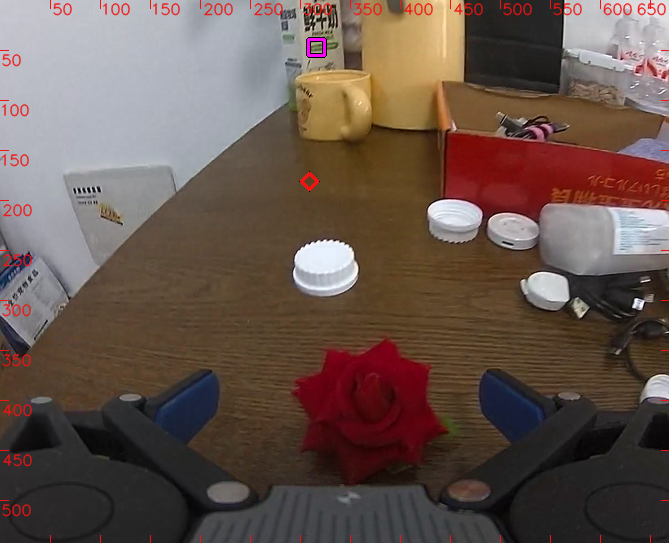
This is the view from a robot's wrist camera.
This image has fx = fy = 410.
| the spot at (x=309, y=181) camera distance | 39.2 centimetres |
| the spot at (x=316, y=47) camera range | 54.1 centimetres |
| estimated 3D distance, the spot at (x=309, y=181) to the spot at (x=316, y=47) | 28.4 centimetres |
